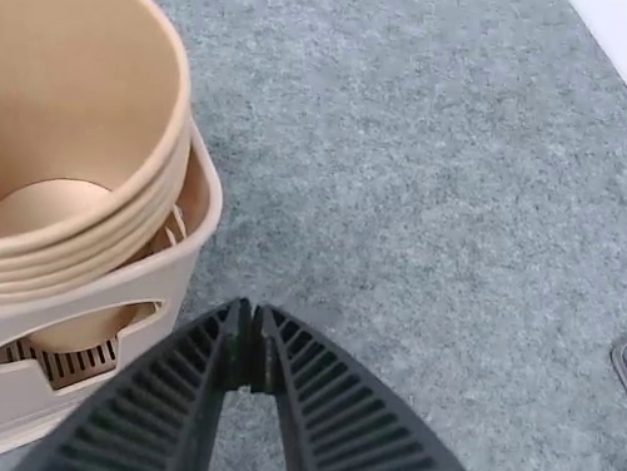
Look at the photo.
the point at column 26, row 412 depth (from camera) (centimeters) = 19.8
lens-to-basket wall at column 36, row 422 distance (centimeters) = 21.6
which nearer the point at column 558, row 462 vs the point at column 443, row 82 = point at column 558, row 462
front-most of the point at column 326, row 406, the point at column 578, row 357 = point at column 326, row 406
